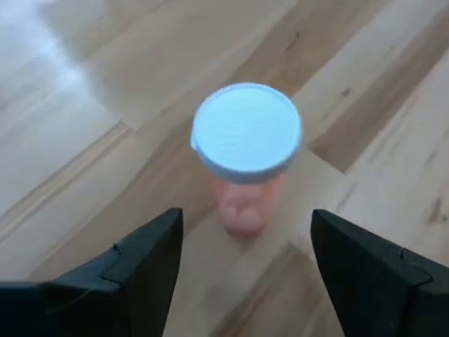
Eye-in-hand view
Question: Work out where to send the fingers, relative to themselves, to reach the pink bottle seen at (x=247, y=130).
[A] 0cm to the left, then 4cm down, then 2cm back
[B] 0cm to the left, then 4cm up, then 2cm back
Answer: B

